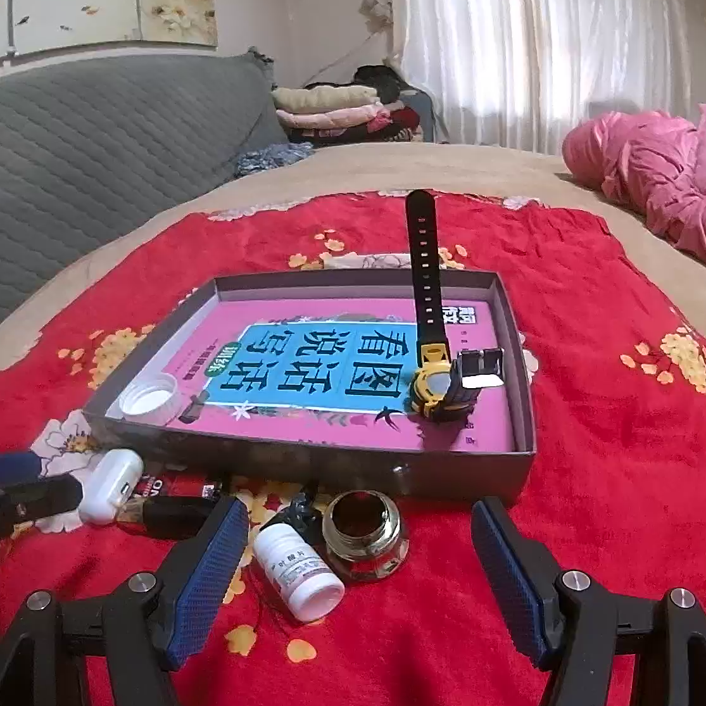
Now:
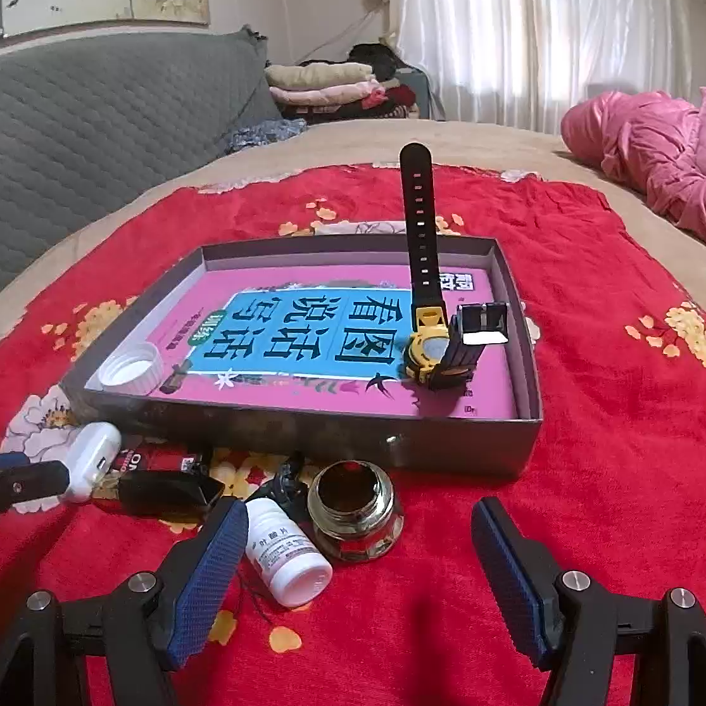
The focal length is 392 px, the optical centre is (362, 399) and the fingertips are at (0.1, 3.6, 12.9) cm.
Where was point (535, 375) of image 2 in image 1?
[531, 409]
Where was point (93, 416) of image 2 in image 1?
[114, 443]
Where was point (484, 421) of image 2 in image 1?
[482, 454]
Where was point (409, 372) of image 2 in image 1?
[415, 406]
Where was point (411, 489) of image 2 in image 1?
[416, 515]
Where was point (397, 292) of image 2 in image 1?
[403, 326]
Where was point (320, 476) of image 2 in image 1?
[333, 504]
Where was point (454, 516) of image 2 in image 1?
[455, 540]
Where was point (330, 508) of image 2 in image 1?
[343, 533]
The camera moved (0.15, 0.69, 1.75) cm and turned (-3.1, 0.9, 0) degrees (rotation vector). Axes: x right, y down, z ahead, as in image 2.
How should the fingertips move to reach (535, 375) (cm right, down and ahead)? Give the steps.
In image 1: (531, 409)
Lens distortion: too large to triangulate
Depth by eye ≈ 18.2 cm
Right of the camera ≈ 8.7 cm
Down from the camera ≈ -1.2 cm
Offset = (right, down, depth) - fingertips = (8.7, -1.2, 18.2) - (0.1, 3.6, 12.9) = (8.6, -4.8, 5.3) cm
Would closing now pinch that exact spot? no
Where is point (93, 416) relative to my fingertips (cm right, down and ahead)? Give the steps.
In image 1: (114, 443)
Lens distortion: too large to triangulate
Depth by eye ≈ 22.6 cm
Right of the camera ≈ -18.8 cm
Down from the camera ≈ 1.2 cm
Offset = (right, down, depth) - fingertips = (-18.8, 1.2, 22.6) - (0.1, 3.6, 12.9) = (-18.9, -2.4, 9.7) cm
Would closing now pinch that exact spot? no
